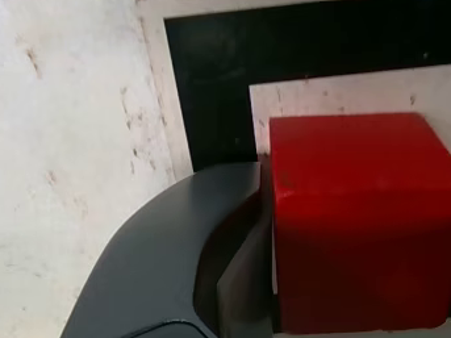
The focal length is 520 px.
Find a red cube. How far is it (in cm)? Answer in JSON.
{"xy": [371, 193], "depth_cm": 10.2}
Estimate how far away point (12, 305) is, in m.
0.171
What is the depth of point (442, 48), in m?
0.124
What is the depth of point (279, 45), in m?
0.124
